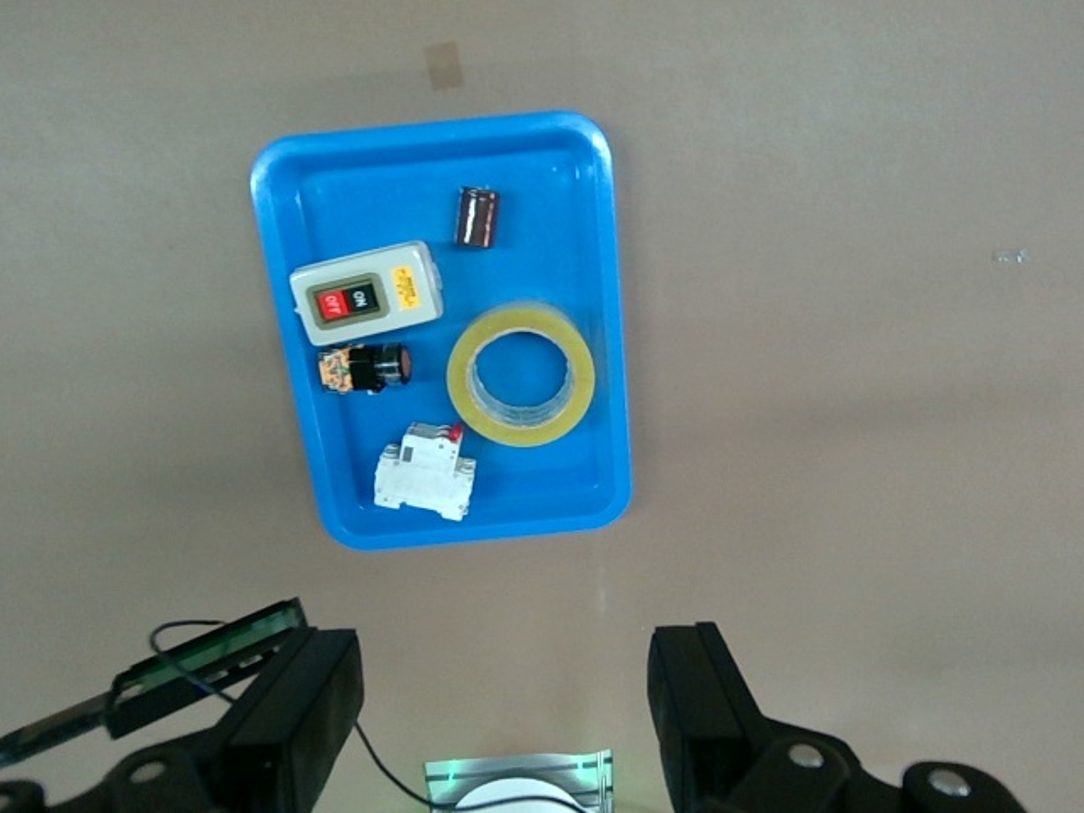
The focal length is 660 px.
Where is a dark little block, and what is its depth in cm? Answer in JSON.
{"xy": [480, 217], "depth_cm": 49.0}
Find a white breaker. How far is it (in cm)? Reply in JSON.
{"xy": [425, 476], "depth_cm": 53.7}
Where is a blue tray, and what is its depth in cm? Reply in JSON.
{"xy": [542, 183], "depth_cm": 50.7}
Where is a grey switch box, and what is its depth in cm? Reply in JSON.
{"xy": [365, 293], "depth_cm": 47.4}
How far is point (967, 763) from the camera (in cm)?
70.4
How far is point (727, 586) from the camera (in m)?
0.626
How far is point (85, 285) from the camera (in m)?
0.518
